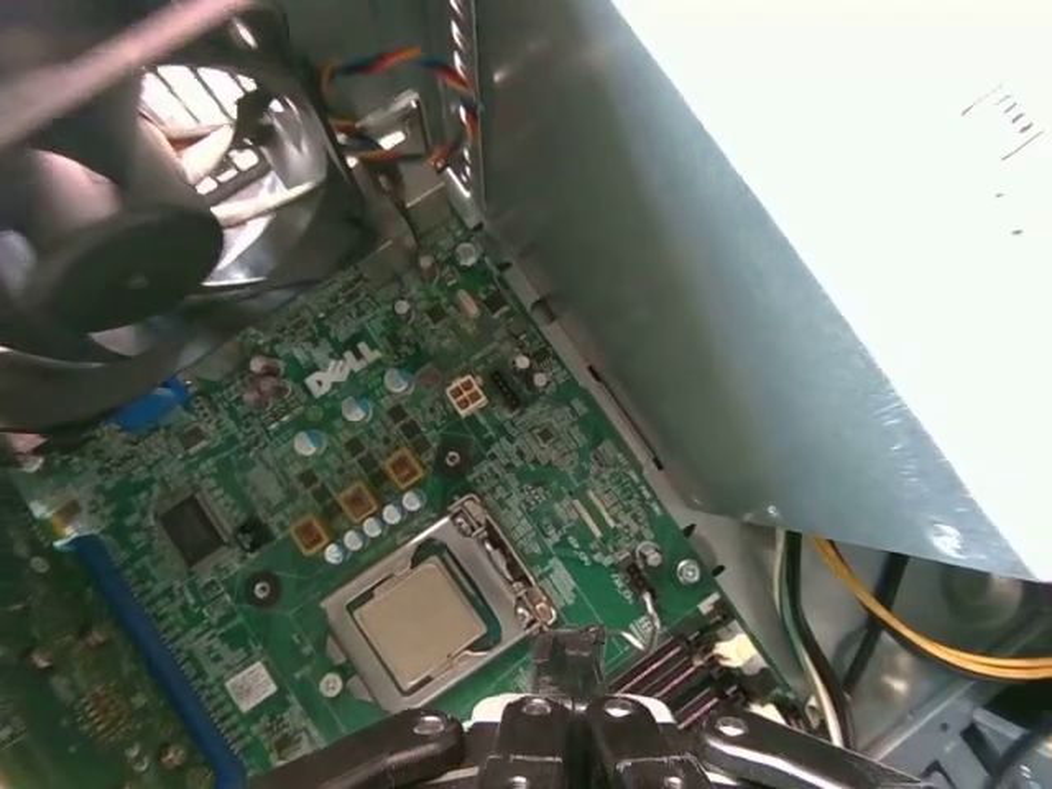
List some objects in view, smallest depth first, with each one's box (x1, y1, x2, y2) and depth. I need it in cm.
- black cooling fan: [0, 0, 365, 432]; 11.8 cm
- yellow cable: [812, 538, 1052, 681]; 17.1 cm
- green computer motherboard: [0, 220, 717, 789]; 21.3 cm
- black cable: [786, 533, 855, 750]; 21.4 cm
- black cable: [842, 554, 909, 695]; 23.2 cm

